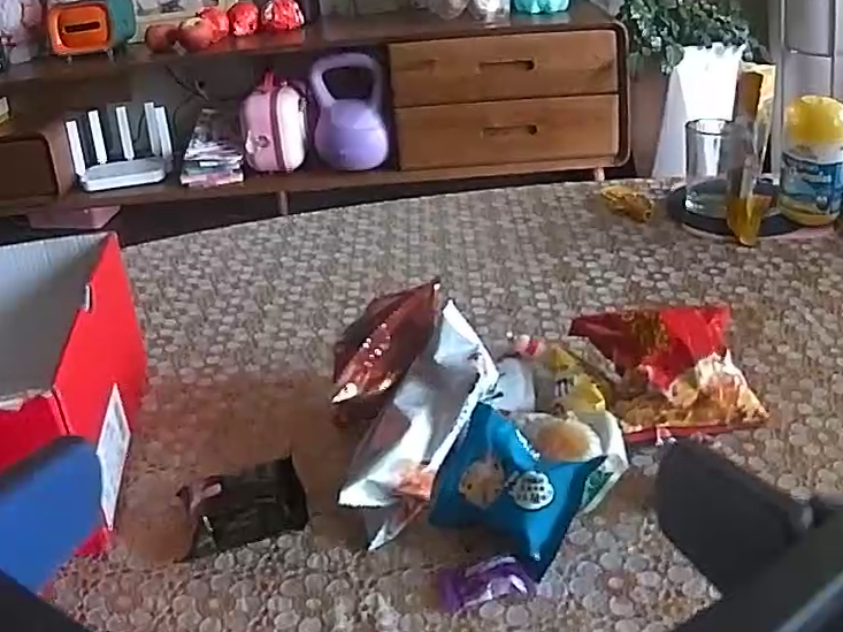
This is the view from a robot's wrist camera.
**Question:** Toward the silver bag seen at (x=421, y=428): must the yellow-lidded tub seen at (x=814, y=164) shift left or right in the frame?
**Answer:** Left.

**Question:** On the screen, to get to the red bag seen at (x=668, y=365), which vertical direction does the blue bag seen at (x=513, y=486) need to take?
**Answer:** Up.

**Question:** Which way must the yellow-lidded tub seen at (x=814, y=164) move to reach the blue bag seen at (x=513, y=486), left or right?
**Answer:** Left.

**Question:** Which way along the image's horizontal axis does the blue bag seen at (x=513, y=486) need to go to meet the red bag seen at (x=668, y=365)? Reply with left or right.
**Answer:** Right.

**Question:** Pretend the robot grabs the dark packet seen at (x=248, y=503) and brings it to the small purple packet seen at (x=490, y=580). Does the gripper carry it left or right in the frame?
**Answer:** Right.

